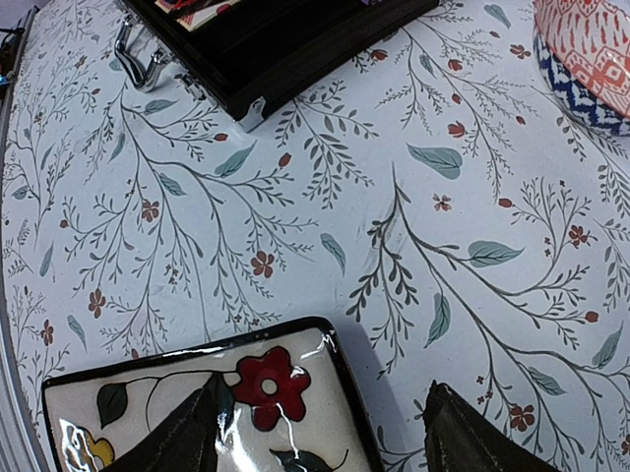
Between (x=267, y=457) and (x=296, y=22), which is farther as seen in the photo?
(x=296, y=22)

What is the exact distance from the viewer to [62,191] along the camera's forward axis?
223 millimetres

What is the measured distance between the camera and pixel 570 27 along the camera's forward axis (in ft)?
0.525

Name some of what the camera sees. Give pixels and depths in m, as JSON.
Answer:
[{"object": "cream square flowered plate", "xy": [90, 403], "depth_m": 0.155}]

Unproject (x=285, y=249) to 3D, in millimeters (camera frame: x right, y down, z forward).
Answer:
(-16, 8, 179)

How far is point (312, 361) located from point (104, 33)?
0.399 m

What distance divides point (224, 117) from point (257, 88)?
0.044 m

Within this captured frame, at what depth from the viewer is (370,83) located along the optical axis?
0.201m

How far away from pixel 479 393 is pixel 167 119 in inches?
10.42

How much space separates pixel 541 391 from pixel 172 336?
20.7cm

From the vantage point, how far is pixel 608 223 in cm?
15.2

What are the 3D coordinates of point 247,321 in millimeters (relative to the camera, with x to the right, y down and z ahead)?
(-37, 46, 171)

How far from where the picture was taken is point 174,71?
0.772 ft

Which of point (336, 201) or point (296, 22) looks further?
point (296, 22)

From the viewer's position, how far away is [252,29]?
0.205 m

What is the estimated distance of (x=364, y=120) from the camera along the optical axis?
7.62 inches

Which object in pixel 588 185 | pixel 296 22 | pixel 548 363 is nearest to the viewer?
pixel 548 363

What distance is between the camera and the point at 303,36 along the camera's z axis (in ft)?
0.669
